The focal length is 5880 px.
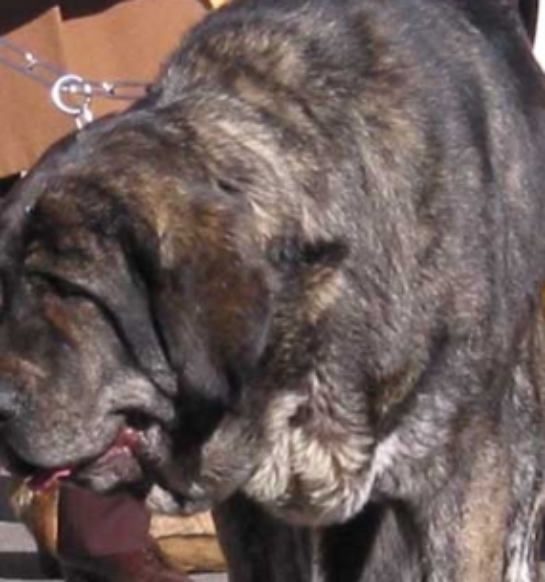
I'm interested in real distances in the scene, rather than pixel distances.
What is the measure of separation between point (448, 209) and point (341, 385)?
49 centimetres

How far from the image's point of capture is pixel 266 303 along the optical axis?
8.05 m

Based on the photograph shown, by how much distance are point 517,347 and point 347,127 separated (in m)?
0.73

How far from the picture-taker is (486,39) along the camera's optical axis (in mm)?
9488

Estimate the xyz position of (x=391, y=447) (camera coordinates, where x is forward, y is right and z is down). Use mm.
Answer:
(8617, 174, 229)

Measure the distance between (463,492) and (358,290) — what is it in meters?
0.53

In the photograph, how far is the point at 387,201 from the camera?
8566mm

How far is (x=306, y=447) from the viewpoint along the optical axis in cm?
838

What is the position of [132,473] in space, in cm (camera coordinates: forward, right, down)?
(824, -20, 26)

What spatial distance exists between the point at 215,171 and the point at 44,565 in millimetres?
5780

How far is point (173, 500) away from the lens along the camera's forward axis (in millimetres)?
8354

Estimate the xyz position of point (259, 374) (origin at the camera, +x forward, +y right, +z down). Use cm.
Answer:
(820, -2, 12)

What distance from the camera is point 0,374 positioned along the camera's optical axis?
8118 millimetres

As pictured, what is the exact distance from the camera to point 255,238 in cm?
811

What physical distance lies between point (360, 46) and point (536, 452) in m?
1.17

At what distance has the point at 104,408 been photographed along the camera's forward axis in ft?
26.4

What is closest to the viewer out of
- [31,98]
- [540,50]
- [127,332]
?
[127,332]

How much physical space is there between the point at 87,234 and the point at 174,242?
13cm

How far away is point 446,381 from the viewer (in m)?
8.71

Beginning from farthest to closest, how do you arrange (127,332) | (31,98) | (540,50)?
(540,50), (31,98), (127,332)

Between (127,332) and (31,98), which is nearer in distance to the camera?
(127,332)

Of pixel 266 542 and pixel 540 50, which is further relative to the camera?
pixel 540 50
